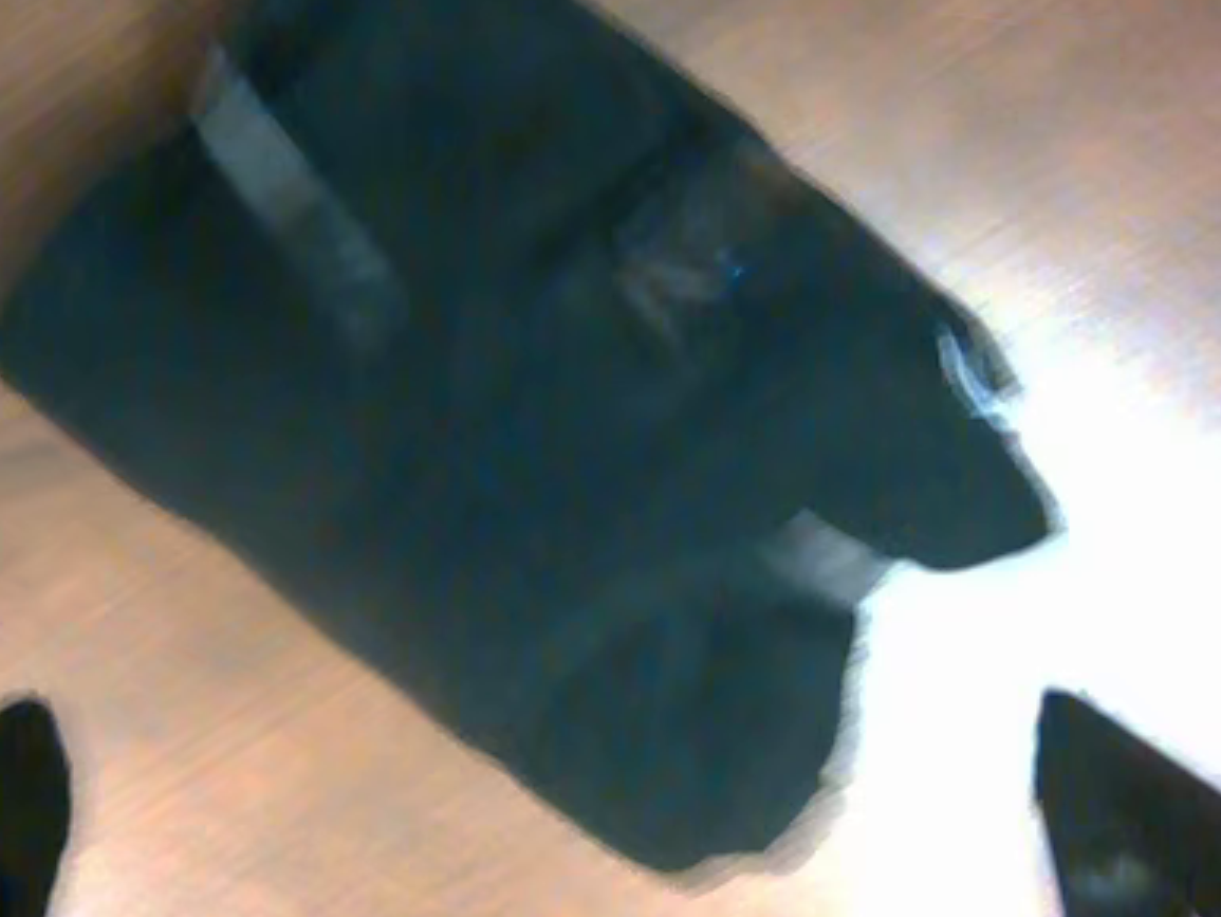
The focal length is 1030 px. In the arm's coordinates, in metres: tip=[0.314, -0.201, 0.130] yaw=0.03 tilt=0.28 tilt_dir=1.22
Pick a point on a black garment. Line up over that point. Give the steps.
Black garment: pixel (458, 322)
Spot straight below the gripper: (443, 456)
Offset right in the image ≈ 0.003 m
Offset up in the image ≈ 0.027 m
Image right, in the arm's axes = (cos(yaw), sin(yaw)) = (cos(0.03), sin(0.03)) = (1.000, 0.030)
Image up, in the arm's axes = (-sin(yaw), cos(yaw)) = (-0.030, 1.000)
Move = offset right × image right + offset up × image up = 0.003 × (1.000, 0.030) + 0.027 × (-0.030, 1.000) = (0.002, 0.027) m
Goal = tip + move = (0.314, -0.201) + (0.002, 0.027) = (0.316, -0.174) m
Length of the move = √(0.002² + 0.027²) = 0.027 m
Lined up already (within 0.02 m)? 0.027 ≥ 0.02, so no
